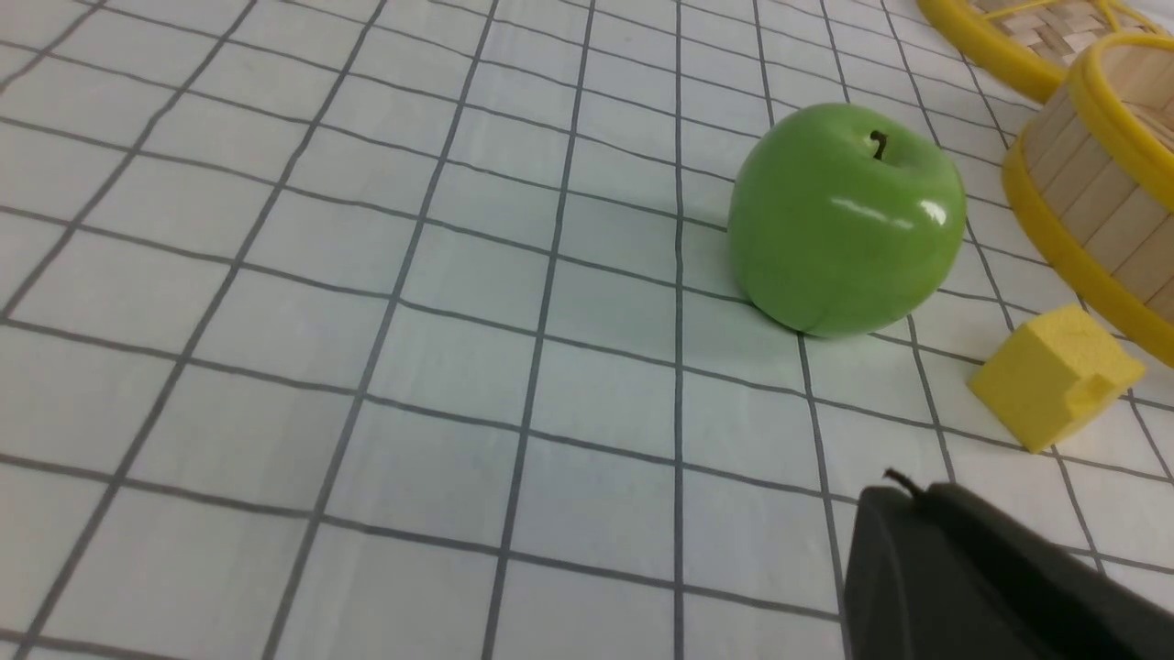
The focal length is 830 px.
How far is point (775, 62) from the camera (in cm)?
45.4
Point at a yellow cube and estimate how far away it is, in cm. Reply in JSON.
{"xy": [1061, 369], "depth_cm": 28.4}
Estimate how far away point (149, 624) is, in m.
0.185
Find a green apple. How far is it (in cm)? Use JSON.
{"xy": [849, 195], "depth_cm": 26.3}
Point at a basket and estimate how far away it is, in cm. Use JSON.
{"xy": [1090, 157], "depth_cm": 37.3}
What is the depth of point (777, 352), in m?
0.299
